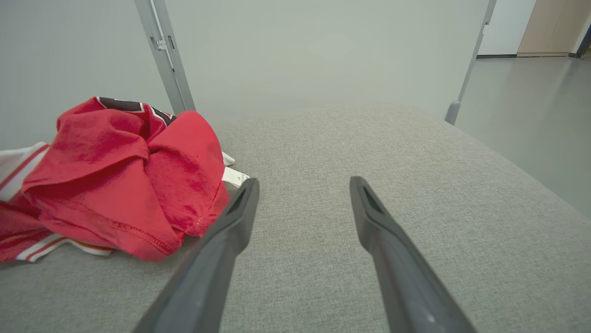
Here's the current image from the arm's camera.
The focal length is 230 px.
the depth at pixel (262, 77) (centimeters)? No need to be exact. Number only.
73

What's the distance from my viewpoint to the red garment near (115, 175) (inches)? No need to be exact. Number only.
8

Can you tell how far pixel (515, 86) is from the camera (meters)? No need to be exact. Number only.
2.13

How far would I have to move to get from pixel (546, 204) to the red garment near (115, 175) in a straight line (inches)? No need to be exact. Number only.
18

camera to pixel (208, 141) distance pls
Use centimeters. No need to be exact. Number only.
25

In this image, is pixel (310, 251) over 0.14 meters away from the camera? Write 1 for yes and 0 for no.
1

